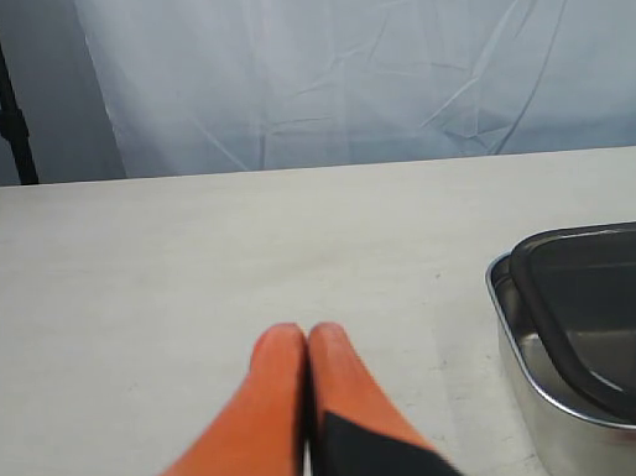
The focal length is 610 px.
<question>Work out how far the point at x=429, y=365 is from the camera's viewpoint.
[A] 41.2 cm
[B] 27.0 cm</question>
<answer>A</answer>
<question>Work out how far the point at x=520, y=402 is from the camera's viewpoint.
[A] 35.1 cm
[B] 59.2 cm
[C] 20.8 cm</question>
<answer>A</answer>
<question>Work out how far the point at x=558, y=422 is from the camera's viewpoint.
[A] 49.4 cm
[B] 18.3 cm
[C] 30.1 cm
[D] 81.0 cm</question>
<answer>C</answer>
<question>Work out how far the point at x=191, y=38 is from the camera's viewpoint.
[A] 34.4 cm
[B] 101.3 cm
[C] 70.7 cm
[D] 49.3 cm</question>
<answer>C</answer>
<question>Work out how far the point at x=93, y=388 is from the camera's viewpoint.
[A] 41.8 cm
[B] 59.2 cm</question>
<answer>A</answer>
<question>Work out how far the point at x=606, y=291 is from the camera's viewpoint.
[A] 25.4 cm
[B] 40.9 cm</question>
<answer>B</answer>
